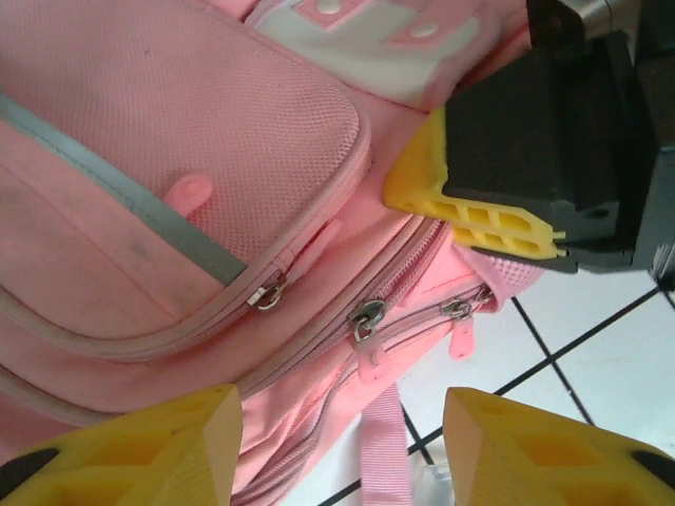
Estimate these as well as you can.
Taking depth into account, what's the distance between the pink strap @ (382, 454) and the surface at (541, 199)? [centimeters] Tell me briefly.
=> Estimated: 18.1 cm.
20 cm — is the surface at (487, 341) closer than that to the camera?
=> No
In three-dimensional space, how far apart are the surface at (379, 229) and the surface at (378, 272)? [centimeters] Tell me briefly.
=> Around 1.7 cm.
Range to the pink strap @ (382, 454)? [centimeters] Tell me briefly.
=> Approximately 23.6 cm.
